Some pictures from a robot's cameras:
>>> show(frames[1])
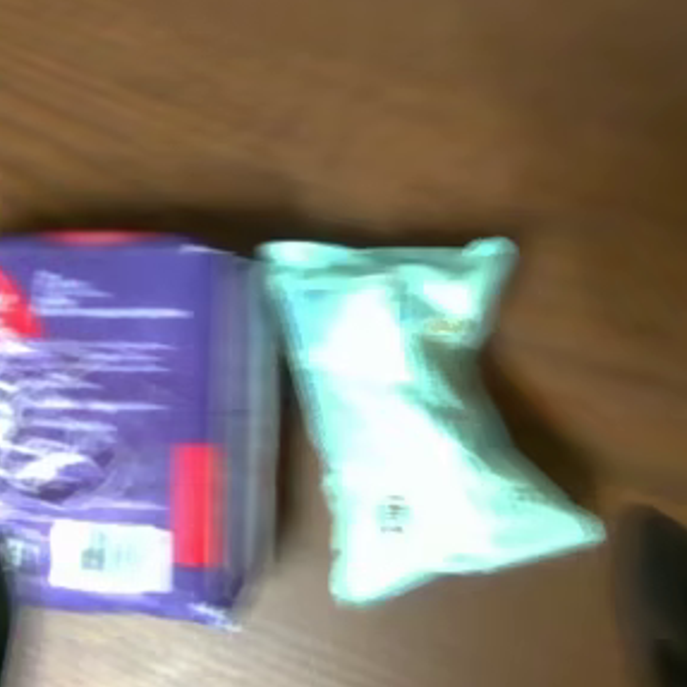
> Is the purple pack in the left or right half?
Left.
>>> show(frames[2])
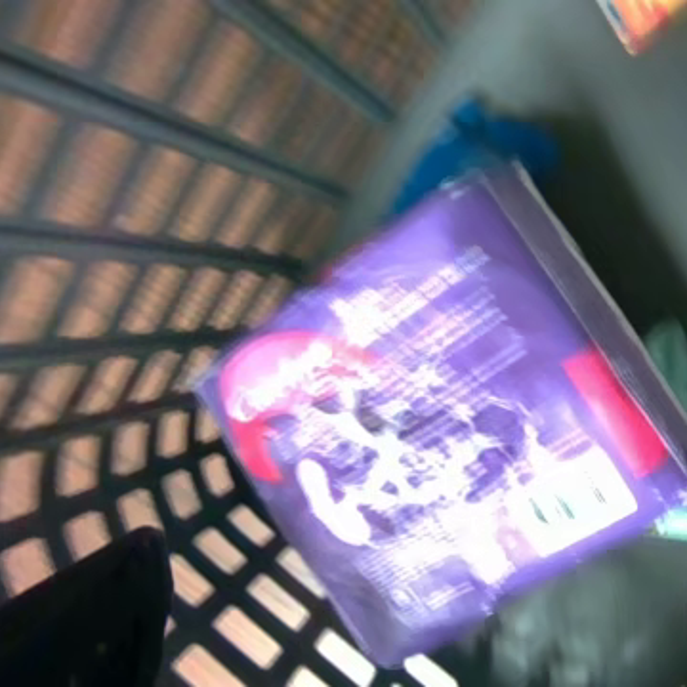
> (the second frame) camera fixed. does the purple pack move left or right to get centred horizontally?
Left.
